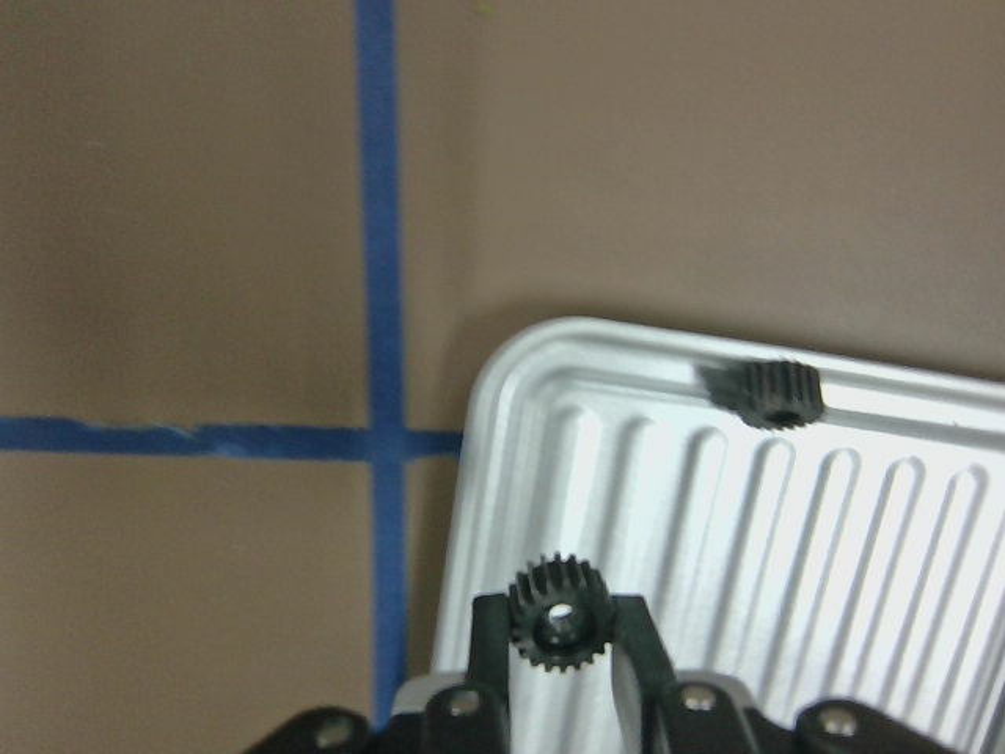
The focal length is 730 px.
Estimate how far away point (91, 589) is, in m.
0.210
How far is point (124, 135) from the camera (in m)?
0.183
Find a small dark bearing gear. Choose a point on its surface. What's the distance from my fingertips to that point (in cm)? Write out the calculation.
Where the fingertips would meet: pixel (559, 640), depth ≈ 16.0 cm
Small dark bearing gear: pixel (559, 600), depth ≈ 14.6 cm
Forward = object depth − fingertip depth = 14.6 − 16.0 = -1.4 cm
Right of the fingertips ≈ -0.1 cm
Down from the fingertips ≈ -1.3 cm
Total distance = √(forward² + right² + down²) = √((-1.4)² + (-0.1)² + (-1.3)²) = 1.9 cm
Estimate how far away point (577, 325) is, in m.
0.193
